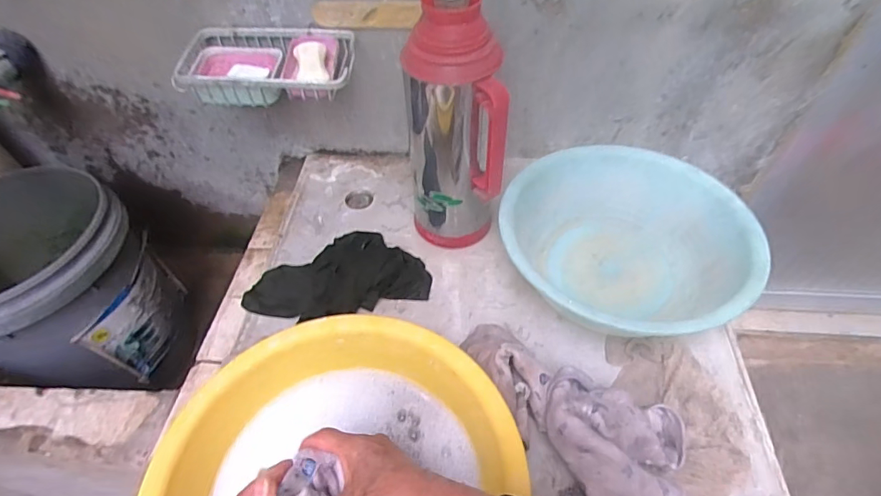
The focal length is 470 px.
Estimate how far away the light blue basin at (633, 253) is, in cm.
66.8
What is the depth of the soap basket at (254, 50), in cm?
70.4
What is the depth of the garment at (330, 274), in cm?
70.0
